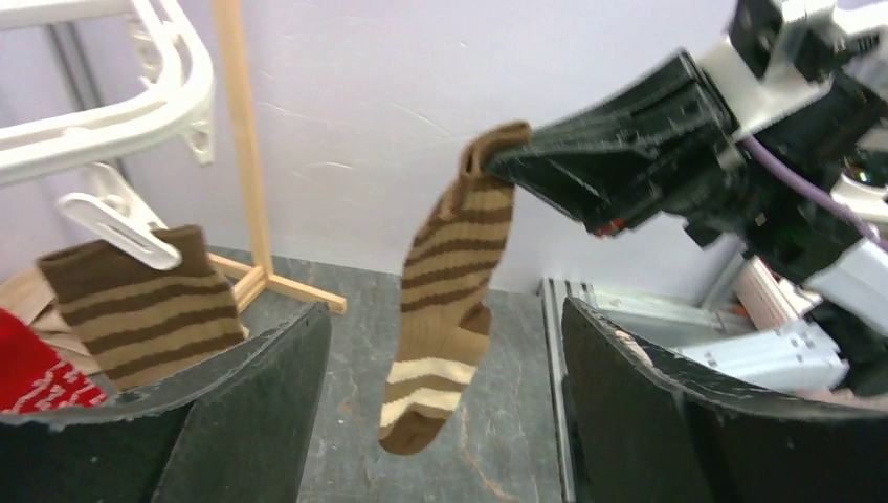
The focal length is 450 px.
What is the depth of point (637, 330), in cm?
74.7
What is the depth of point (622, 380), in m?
0.097
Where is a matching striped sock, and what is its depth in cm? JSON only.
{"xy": [137, 304], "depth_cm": 23.3}
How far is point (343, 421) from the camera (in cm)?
54.5
